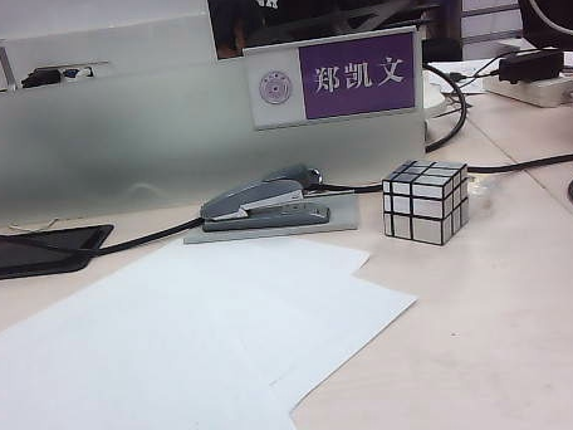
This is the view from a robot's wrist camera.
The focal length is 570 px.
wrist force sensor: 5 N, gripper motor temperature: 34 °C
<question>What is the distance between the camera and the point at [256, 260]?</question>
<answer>That's 539mm.</answer>
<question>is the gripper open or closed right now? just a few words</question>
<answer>can't tell, gripper isn't visible</answer>
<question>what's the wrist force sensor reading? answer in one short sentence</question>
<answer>the wrist force sensor reads 5 N.</answer>
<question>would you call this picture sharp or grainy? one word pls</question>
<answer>grainy</answer>
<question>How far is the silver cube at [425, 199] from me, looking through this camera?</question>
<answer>Approximately 513mm.</answer>
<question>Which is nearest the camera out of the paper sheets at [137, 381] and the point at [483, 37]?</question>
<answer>The paper sheets at [137, 381], it seems.</answer>
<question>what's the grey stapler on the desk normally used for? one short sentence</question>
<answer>it's used to fasten sheets of paper together with staples.</answer>
